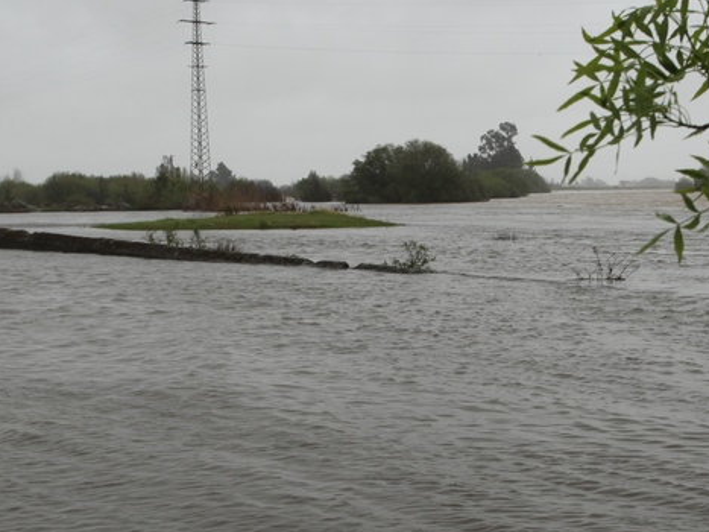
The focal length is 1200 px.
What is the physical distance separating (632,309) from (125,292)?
12014 mm

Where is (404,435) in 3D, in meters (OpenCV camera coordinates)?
(0.52, 1.74, 12.25)

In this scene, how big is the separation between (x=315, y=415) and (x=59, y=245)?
105 ft

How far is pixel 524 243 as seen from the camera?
49.3 meters

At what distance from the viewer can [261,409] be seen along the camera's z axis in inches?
545

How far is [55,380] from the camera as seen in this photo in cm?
1577

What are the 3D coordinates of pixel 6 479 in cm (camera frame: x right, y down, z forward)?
(-302, 187, 1048)

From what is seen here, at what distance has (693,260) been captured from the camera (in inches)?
1520

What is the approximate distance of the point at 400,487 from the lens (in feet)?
33.0

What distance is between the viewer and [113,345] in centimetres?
1933

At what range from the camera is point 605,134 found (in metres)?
3.35

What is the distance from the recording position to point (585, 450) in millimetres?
11322

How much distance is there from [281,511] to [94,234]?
3970cm

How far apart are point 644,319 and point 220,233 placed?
3316 cm

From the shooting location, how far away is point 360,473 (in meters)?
10.6

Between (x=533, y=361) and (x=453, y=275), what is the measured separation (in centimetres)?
1655

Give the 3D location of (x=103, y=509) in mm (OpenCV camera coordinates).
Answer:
(-1986, 1938, 9484)

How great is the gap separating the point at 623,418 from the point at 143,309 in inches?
566
